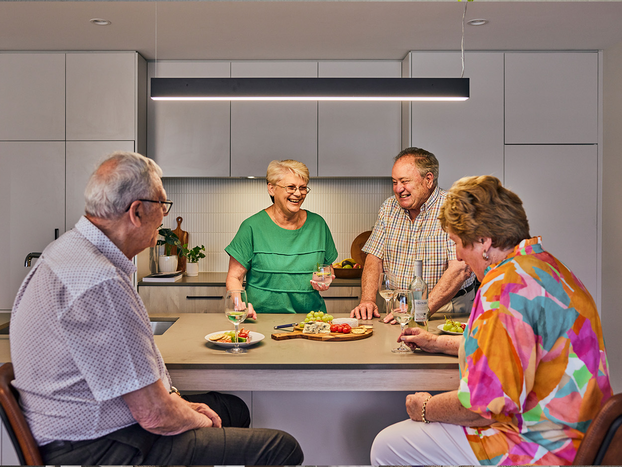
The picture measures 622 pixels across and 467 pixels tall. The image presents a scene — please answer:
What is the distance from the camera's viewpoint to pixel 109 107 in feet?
12.4

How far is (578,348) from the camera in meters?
1.31

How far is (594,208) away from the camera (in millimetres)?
3805

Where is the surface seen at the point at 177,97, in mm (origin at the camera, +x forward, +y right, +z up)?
(2123, -543, 554)

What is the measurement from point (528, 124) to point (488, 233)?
103 inches

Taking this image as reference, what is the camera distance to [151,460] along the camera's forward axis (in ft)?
4.78

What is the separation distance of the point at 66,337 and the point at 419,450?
3.36ft

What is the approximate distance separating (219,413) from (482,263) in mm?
1055

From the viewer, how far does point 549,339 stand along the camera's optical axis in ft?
4.29

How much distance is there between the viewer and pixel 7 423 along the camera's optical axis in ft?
4.24

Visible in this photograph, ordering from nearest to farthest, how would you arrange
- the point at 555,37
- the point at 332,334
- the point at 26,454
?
the point at 26,454 < the point at 332,334 < the point at 555,37

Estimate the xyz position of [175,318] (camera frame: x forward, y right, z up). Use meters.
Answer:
(2.40, -0.62, -0.39)

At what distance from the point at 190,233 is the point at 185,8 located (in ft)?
6.52

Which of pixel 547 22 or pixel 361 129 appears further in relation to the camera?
pixel 361 129

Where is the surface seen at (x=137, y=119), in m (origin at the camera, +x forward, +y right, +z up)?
(3.79, -1.26, 0.83)

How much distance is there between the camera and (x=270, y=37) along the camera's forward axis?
3.43m

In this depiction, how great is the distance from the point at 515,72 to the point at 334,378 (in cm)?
298

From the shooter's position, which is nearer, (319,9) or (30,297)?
(30,297)

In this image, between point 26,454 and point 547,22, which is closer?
point 26,454

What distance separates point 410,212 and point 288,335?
980 millimetres

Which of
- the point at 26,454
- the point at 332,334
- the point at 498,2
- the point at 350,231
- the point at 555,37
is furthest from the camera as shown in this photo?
the point at 350,231

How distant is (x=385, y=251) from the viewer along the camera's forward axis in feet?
8.84

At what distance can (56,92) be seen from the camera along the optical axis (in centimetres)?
379
